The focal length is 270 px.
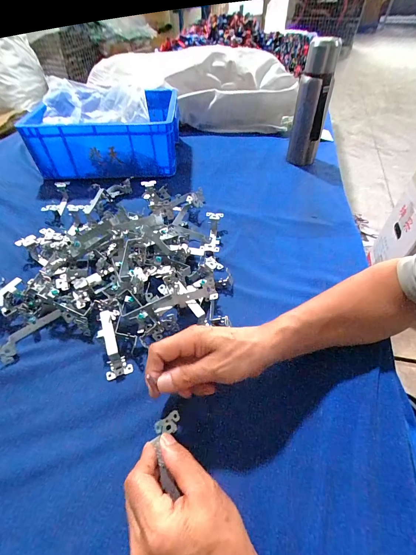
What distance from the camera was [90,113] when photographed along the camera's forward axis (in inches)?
27.20

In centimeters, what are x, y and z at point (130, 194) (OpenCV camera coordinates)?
(-17.1, -18.3, 59.5)

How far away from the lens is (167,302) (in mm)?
374

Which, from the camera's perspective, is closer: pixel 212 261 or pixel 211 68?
pixel 212 261

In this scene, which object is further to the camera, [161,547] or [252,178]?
[252,178]

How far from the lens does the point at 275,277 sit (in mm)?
449

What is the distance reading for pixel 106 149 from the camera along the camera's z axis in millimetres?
594

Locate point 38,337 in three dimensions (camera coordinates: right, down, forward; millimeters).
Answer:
(-240, 85, 382)

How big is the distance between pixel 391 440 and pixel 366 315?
0.17 m

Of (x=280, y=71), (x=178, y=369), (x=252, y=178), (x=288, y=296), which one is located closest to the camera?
(x=178, y=369)

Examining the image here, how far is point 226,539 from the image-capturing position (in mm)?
199

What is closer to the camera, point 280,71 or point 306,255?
point 306,255

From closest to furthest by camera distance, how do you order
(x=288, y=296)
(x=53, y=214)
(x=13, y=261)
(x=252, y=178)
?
(x=288, y=296)
(x=13, y=261)
(x=53, y=214)
(x=252, y=178)

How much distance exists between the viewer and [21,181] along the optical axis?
0.62 meters

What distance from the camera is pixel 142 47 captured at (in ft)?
6.80

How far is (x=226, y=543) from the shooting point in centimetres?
19.7

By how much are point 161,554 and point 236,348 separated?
161mm

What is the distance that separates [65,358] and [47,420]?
75 mm

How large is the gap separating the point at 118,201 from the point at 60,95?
0.31 meters

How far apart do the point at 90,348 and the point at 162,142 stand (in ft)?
1.49

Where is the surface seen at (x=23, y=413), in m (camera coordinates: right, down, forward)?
(-0.220, 0.162, 0.321)

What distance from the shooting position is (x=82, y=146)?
23.17 inches

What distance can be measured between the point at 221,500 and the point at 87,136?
0.65 m
